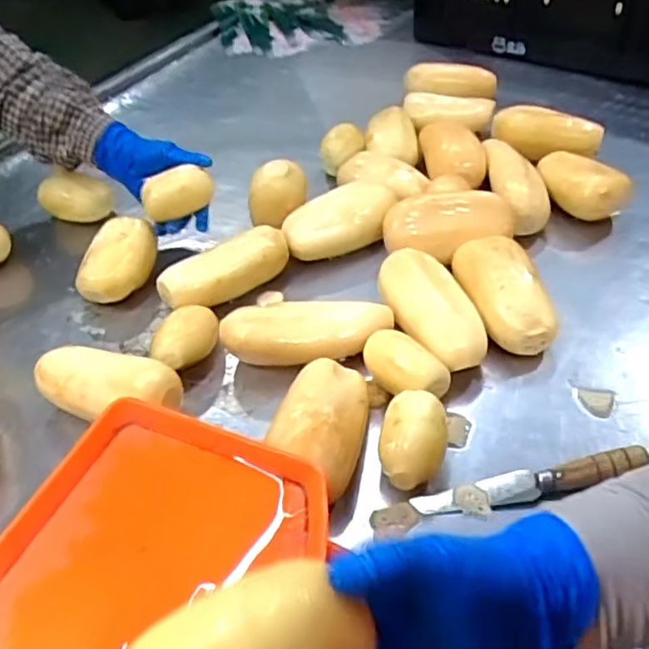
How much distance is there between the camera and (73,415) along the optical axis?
651 millimetres

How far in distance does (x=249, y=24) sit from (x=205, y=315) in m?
0.940

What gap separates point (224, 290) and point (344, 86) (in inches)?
27.11

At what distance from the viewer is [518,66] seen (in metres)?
1.164

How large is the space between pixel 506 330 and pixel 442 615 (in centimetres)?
40.3

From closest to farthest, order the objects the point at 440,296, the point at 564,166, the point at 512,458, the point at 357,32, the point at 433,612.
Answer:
the point at 433,612 < the point at 512,458 < the point at 440,296 < the point at 564,166 < the point at 357,32

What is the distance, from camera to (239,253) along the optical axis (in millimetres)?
760

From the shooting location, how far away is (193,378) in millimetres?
701

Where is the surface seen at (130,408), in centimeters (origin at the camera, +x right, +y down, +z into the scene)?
(-15.4, 6.7, 51.4)

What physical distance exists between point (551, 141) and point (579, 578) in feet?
2.343

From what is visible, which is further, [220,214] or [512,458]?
[220,214]

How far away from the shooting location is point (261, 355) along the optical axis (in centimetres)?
67.4

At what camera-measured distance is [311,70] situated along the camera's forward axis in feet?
4.198

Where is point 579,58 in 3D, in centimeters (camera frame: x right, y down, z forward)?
(43.5, -45.3, 110.7)

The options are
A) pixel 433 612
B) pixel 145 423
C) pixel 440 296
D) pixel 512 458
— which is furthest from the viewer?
pixel 440 296

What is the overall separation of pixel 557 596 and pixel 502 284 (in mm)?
409

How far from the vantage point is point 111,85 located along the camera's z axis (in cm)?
121.0

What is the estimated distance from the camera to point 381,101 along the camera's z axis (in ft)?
4.072

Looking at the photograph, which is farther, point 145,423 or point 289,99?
point 289,99

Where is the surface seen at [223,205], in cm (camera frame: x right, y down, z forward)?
(-14.5, -17.0, 93.3)

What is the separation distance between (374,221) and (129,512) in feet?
1.551

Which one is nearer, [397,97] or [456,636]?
[456,636]

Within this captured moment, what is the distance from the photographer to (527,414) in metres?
0.631
